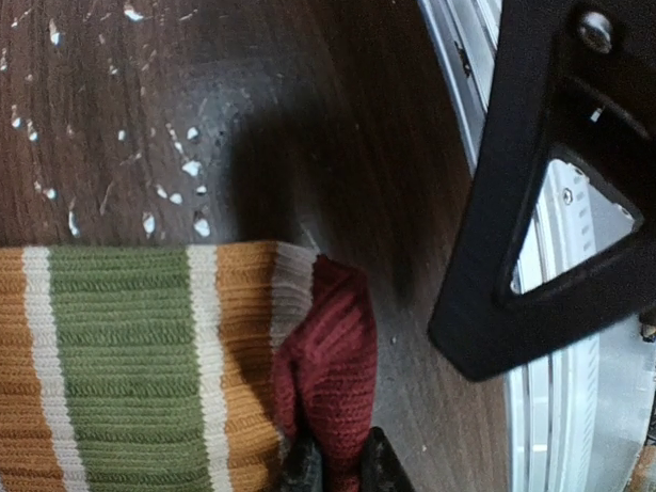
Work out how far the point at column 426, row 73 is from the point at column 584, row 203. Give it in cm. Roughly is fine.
15 cm.

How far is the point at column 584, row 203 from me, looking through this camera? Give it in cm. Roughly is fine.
19 cm.

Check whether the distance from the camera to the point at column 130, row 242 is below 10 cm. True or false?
True.

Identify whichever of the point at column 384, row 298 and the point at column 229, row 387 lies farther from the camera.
The point at column 384, row 298.

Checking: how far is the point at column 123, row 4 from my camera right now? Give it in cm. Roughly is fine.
7 cm.

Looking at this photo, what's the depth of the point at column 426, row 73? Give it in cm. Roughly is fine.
13 cm.

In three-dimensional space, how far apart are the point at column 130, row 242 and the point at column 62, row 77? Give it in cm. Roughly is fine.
5 cm.

